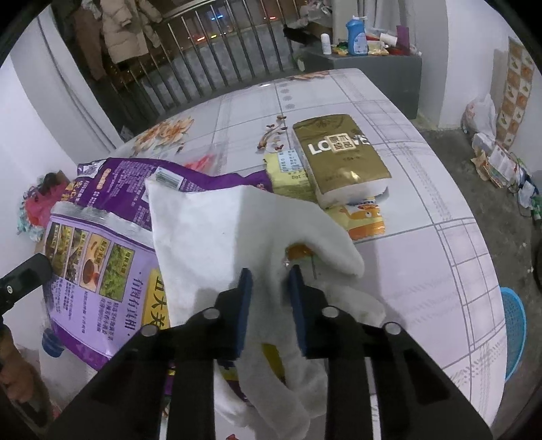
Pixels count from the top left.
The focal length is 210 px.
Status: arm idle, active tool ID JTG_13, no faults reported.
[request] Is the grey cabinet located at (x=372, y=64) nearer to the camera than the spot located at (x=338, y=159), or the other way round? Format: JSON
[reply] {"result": "spot located at (x=338, y=159)"}
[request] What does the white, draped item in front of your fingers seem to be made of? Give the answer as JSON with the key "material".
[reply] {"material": "fabric"}
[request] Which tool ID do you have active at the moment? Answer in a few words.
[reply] JTG_13
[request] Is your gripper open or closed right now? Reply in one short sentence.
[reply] My gripper looks nearly closed, with only a narrow gap between the black fingers.
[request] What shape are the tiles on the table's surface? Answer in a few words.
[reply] Square, in a grid
